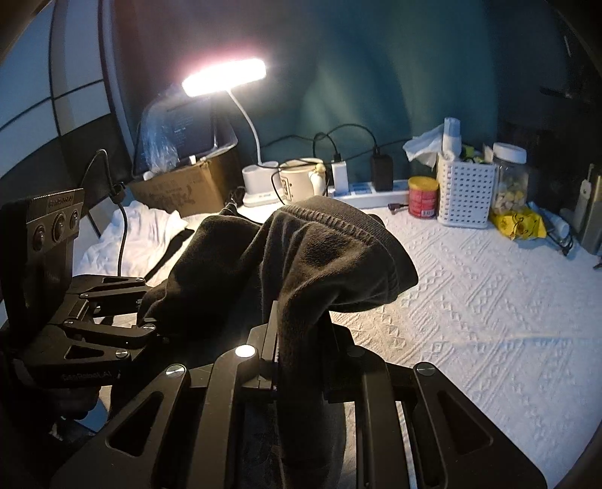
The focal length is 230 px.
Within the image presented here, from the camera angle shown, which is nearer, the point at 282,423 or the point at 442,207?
the point at 282,423

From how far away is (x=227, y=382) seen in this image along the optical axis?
63 mm

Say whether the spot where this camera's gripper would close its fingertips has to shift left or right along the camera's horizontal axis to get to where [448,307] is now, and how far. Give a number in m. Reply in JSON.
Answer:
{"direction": "right", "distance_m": 0.171}

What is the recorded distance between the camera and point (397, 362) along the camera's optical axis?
18.8 centimetres

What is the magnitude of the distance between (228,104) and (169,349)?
522 millimetres

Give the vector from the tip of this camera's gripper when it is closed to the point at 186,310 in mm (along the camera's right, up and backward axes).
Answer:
(-72, -5, -2)

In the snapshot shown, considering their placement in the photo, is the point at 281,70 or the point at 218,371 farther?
the point at 281,70

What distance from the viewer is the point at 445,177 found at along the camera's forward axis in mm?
304

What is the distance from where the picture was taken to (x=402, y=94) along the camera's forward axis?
1.048 ft

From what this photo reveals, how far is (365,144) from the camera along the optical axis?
0.410 metres

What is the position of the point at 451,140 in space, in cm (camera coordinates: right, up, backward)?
(25.6, 17.6, -29.7)

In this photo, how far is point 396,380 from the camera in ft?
0.217

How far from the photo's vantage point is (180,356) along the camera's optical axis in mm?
120

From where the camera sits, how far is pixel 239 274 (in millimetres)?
144

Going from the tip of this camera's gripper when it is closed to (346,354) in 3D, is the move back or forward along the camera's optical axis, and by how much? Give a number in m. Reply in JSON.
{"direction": "back", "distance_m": 0.050}

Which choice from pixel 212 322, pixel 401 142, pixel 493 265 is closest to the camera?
pixel 212 322

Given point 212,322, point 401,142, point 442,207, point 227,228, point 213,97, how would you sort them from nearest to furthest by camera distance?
1. point 212,322
2. point 227,228
3. point 442,207
4. point 401,142
5. point 213,97

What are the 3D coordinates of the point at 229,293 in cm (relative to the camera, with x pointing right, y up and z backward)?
(-4.4, -3.0, -14.1)

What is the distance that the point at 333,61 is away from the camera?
314 mm

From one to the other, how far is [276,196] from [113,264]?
0.400m

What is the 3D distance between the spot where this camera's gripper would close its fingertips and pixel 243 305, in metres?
0.036

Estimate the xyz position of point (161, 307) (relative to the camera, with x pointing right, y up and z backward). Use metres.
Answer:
(-0.087, -0.040, -0.125)

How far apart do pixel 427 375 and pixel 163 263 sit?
45.2cm

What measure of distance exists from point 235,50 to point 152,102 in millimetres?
269

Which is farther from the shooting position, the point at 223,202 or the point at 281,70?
the point at 223,202

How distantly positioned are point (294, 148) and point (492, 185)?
42.6 cm

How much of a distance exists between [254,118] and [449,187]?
42.9 cm
